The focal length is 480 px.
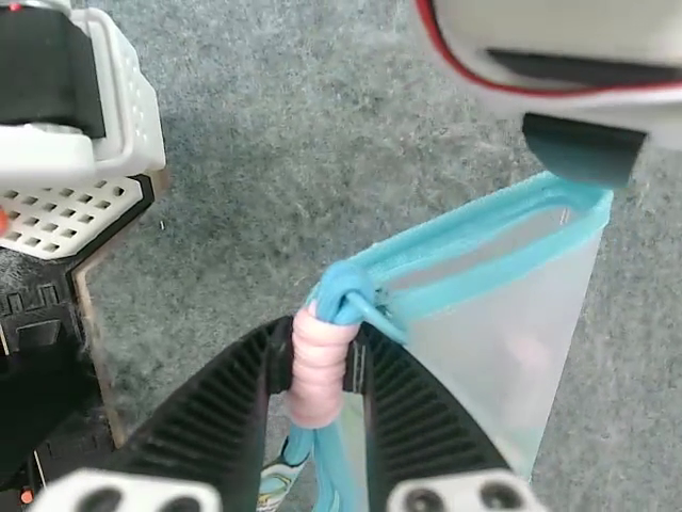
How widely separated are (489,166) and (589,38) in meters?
0.23

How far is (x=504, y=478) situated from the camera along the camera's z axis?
0.252 ft

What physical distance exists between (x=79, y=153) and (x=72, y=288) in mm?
135

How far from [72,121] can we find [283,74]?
5.55 inches

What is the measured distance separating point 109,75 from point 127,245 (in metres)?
0.12

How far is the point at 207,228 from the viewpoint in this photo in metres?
0.27

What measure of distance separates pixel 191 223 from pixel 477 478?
0.23 m

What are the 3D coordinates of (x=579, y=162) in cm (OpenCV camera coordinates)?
(5.0, -2.0, 10.5)

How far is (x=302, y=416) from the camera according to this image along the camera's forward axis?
0.13 m

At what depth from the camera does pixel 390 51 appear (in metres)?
0.28

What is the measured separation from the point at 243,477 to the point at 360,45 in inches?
9.71

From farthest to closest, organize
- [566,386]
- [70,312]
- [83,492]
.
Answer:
[566,386], [70,312], [83,492]

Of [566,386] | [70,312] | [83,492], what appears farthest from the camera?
[566,386]

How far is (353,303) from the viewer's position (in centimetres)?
12.2

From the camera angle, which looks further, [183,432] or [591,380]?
[591,380]

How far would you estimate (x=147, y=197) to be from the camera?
0.850 ft

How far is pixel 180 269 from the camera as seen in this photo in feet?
0.88

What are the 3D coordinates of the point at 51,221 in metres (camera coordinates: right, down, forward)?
(-0.148, -0.018, 0.240)

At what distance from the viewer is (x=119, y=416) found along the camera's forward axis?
26.8cm

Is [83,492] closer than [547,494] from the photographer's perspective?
Yes

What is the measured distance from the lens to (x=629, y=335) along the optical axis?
12.43 inches

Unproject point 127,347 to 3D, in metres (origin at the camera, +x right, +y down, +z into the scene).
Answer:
(-0.123, 0.050, 0.267)
